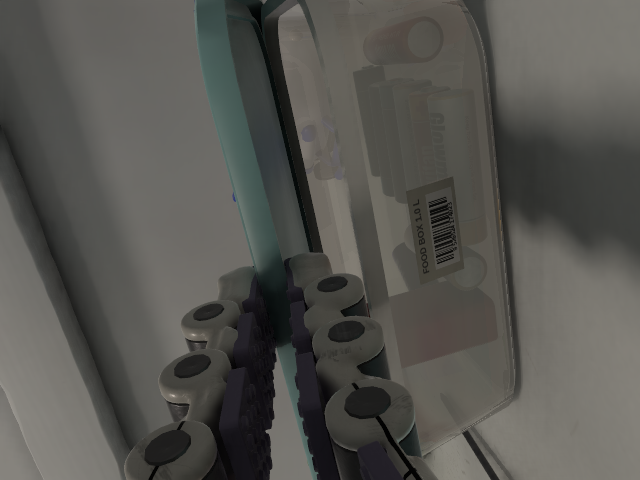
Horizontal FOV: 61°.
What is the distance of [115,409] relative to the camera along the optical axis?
58.1 cm

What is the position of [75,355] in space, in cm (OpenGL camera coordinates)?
(-23.1, -10.9, -51.1)

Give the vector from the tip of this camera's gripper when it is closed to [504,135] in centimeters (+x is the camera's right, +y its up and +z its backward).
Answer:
(6.5, 5.3, -1.2)

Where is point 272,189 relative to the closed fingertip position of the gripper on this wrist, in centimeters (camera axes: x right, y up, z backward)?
(-0.7, 4.1, -4.9)

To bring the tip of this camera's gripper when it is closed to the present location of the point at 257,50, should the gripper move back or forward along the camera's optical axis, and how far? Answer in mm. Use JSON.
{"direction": "forward", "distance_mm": 83}

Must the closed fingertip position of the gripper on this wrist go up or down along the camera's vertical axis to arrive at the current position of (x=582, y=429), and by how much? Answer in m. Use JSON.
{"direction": "down", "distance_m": 0.034}

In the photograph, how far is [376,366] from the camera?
10.9 centimetres

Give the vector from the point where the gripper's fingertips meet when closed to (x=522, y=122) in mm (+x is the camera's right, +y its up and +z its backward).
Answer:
(66, 55, -1)

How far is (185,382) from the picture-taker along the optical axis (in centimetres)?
10.7

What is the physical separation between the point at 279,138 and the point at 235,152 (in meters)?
0.114

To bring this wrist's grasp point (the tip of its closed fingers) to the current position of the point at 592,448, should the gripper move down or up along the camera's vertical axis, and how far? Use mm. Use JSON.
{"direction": "down", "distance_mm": 38}

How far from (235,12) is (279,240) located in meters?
0.077

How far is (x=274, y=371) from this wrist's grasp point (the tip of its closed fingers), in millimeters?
476

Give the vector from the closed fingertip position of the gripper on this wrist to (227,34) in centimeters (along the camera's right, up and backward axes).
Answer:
(-1.2, 7.2, 1.7)

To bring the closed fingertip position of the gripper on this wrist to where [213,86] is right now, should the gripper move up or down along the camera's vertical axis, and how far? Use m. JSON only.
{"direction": "up", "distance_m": 0.060}

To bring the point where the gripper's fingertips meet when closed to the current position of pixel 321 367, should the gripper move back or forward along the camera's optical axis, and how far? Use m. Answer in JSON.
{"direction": "back", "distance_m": 0.044}

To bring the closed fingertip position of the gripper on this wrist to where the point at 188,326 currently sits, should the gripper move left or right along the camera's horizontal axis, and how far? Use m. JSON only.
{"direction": "left", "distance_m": 0.021}

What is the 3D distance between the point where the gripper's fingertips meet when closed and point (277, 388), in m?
0.489

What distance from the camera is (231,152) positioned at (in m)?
0.136

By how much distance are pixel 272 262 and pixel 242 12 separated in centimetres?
11.4
